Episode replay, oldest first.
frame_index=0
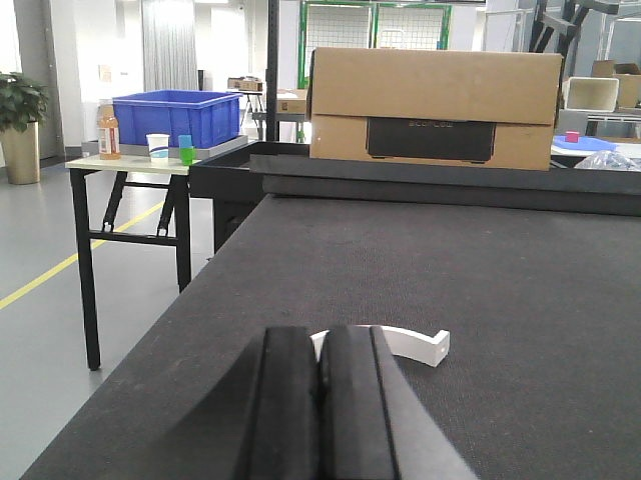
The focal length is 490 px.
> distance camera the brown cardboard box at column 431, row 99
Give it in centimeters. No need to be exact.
100
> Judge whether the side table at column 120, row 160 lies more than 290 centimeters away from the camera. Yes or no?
No
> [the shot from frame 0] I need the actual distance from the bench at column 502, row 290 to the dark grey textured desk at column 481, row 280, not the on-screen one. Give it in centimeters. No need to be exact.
3
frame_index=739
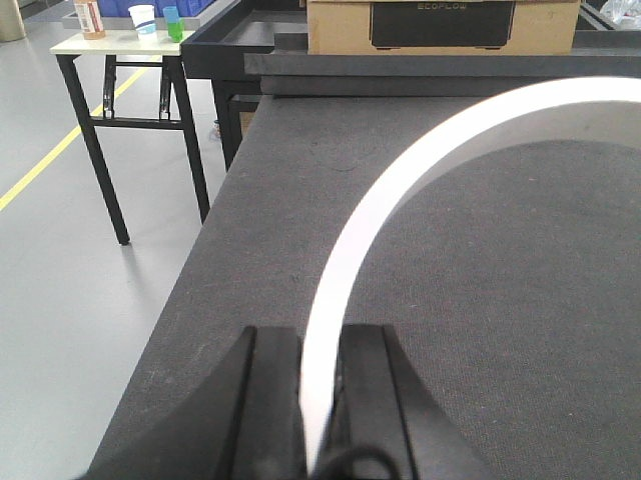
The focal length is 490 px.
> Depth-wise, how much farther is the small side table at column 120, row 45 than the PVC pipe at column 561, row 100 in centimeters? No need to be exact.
134
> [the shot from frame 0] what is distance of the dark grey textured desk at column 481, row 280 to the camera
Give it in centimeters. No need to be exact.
60
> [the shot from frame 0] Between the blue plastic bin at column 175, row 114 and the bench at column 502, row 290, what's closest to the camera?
bench
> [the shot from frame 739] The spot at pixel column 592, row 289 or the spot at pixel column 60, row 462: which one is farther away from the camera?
spot at pixel column 60, row 462
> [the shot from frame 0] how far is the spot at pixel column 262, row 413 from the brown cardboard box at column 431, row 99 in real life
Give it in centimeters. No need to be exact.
99
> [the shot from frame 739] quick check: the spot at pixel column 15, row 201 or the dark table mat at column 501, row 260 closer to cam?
dark table mat at column 501, row 260
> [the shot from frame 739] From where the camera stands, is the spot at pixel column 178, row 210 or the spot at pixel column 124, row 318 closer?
spot at pixel column 124, row 318
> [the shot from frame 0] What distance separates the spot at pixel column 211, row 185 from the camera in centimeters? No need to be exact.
155
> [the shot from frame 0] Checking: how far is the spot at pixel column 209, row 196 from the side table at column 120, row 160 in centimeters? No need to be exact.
35
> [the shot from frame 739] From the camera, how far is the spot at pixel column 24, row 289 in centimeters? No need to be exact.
171
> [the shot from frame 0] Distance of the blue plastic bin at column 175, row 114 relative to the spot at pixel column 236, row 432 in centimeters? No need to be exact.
173
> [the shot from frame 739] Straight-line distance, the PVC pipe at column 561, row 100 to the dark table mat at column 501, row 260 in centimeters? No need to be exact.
46
